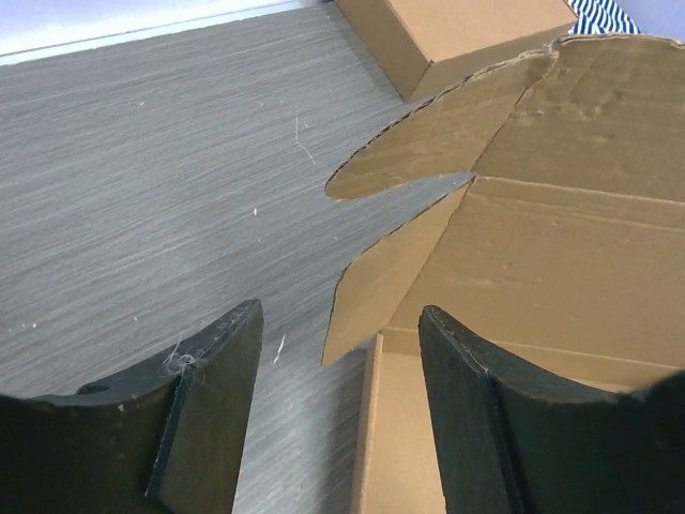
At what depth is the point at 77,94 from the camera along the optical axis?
1.199ft

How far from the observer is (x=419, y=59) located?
42.7cm

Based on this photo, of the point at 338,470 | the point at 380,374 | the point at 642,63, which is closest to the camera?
the point at 642,63

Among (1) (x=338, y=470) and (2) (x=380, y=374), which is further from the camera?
(2) (x=380, y=374)

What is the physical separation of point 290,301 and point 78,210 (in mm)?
184

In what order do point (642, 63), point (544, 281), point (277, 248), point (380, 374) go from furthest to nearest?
point (277, 248), point (380, 374), point (544, 281), point (642, 63)

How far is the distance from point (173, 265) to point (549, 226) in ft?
0.916

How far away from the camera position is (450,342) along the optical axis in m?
0.105

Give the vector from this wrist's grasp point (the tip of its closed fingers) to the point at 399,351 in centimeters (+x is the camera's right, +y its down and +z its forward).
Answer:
(4.8, 5.9, 19.5)

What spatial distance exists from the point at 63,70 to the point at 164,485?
0.424 m

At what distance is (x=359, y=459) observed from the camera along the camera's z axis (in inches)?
11.89

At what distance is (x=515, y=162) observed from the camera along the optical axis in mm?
131

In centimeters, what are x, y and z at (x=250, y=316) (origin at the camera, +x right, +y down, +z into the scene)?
(-2.9, 1.8, 13.1)

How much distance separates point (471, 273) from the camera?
20.3cm

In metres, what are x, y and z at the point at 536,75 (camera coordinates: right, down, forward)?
(0.046, -0.043, 0.099)

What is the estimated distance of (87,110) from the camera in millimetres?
363

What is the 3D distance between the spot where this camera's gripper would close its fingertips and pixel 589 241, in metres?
0.107

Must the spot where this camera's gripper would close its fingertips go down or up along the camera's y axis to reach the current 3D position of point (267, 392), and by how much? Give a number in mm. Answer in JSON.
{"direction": "down", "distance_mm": 86}

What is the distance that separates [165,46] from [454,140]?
0.398m

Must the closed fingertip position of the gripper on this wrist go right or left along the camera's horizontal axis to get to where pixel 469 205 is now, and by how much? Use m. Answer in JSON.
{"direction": "right", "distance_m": 0.049}

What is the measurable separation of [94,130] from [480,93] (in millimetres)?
365

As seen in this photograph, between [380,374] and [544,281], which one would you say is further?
[380,374]

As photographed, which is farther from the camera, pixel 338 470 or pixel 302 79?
pixel 302 79

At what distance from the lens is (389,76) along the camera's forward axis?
473 millimetres

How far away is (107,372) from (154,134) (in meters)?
0.206

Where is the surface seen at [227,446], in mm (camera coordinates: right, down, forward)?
(-30, 48, 107)

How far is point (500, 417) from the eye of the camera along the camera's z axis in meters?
0.072
